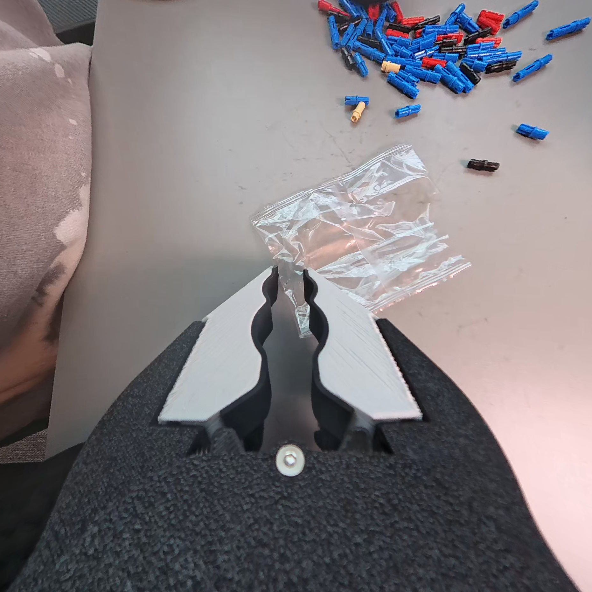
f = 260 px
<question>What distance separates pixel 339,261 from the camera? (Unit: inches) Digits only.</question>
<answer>6.2</answer>
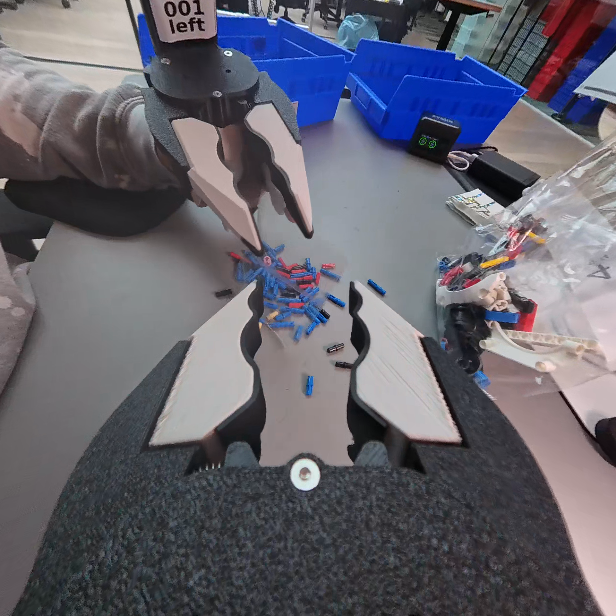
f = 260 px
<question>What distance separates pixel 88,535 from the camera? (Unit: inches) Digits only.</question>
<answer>1.8</answer>
